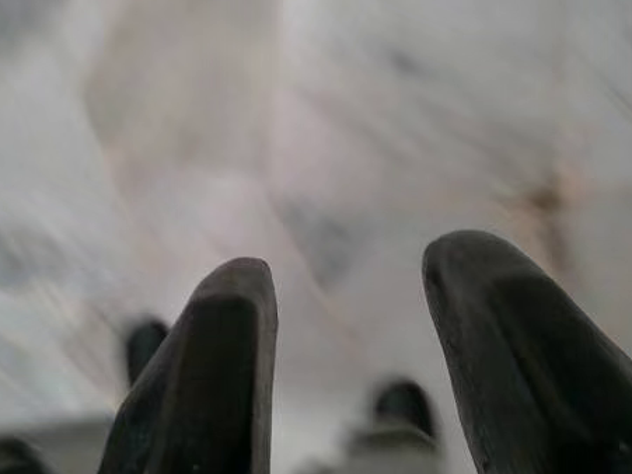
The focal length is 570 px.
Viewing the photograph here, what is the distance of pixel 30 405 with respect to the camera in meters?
0.706

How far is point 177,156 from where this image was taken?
0.681m

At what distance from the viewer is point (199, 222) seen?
671mm

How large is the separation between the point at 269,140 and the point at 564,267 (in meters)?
0.352

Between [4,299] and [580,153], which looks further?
[4,299]

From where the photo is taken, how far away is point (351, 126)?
0.652 m

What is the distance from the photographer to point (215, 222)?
2.194 feet

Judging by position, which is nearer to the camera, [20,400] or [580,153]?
[580,153]

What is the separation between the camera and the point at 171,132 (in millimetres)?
684

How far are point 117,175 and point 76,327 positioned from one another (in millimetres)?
197

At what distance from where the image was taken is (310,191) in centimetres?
65.5

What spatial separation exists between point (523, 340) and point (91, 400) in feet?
2.334

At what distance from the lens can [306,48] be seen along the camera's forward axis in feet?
2.182

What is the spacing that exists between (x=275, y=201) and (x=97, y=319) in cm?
26.7

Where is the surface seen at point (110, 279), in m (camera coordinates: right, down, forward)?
(-0.256, 0.053, 0.686)

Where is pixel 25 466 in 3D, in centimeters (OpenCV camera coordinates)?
(-18.6, 14.7, 34.9)

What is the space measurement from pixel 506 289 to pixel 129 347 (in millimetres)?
665

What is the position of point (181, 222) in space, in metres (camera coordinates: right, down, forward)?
(-0.164, -0.017, 0.675)

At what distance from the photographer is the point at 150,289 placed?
676mm

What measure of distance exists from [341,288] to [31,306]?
1.328ft
